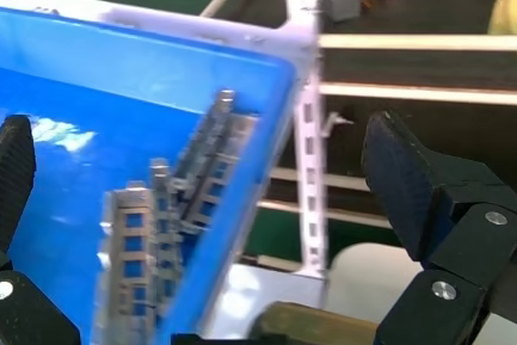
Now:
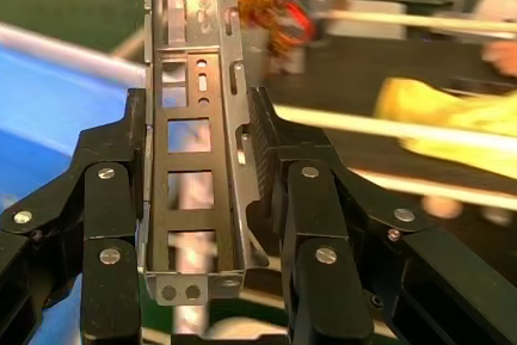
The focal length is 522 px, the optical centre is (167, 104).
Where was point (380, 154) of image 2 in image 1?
[495, 70]
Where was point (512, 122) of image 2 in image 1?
out of view
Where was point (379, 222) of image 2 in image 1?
on the gripper
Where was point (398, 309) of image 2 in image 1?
on the gripper
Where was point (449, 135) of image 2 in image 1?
out of view
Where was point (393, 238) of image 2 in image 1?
on the gripper
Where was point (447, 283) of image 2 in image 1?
on the gripper
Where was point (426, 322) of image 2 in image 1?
on the gripper
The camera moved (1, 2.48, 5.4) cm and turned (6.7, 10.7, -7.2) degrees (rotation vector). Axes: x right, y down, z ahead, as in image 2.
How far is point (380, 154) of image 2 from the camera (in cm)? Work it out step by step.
Same point in image 1: (495, 70)
Lens distortion: small
Corrected for the turn = (495, 70) rotated by (-6.7, -10.7, 7.2) degrees = (371, 163)
Parallax in x = 371 - 380 = -9 px, too small to triangulate
Estimated depth ≈ 92.5 cm
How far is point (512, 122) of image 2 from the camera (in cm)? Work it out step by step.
Same point in image 1: out of view, so can't triangulate
Estimated depth ≈ 93.0 cm
